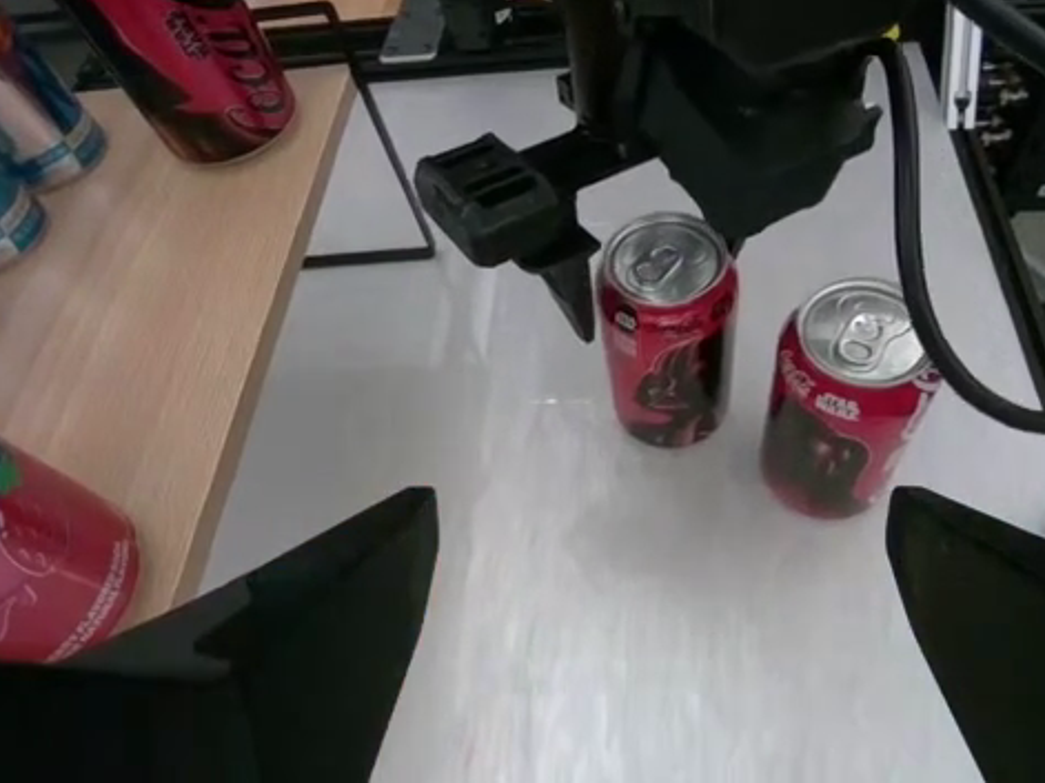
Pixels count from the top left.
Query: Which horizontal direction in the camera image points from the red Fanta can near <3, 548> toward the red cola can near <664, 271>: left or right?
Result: right
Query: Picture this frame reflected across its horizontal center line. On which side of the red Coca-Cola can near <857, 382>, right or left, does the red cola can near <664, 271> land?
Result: left
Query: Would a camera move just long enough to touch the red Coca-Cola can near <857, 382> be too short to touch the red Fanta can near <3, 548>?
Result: no
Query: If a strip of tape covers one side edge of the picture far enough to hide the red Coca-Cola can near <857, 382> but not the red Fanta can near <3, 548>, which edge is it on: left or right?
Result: right
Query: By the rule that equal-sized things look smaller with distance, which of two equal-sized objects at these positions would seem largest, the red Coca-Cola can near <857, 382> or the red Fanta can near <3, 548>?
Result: the red Fanta can
